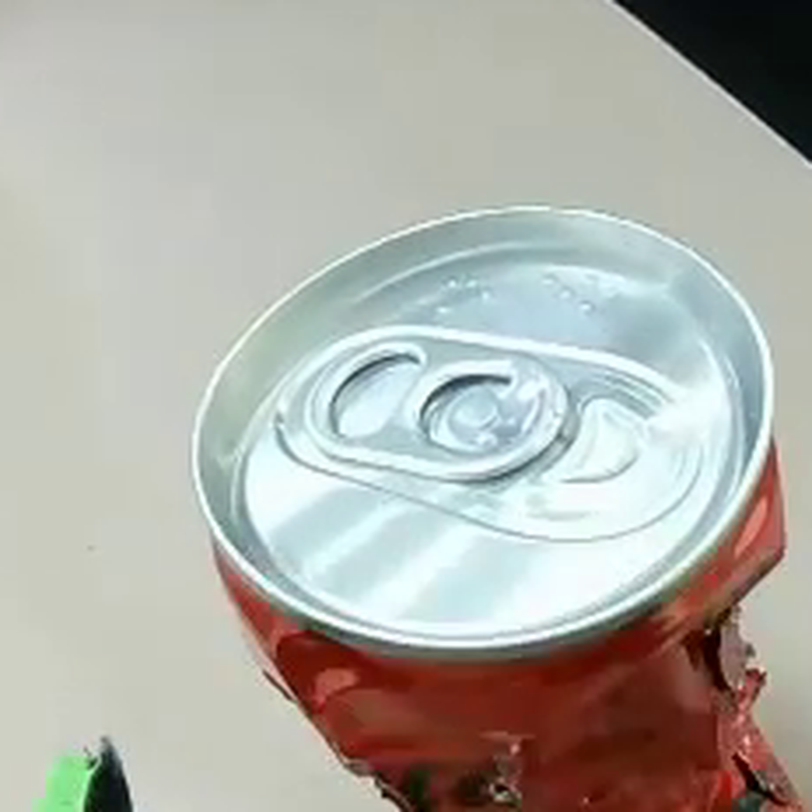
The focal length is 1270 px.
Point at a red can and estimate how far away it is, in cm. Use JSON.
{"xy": [530, 792], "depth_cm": 13.0}
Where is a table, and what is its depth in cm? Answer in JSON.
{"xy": [19, 372], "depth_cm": 30.4}
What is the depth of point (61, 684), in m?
0.251
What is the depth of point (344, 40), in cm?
35.3
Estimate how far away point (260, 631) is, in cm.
11.0
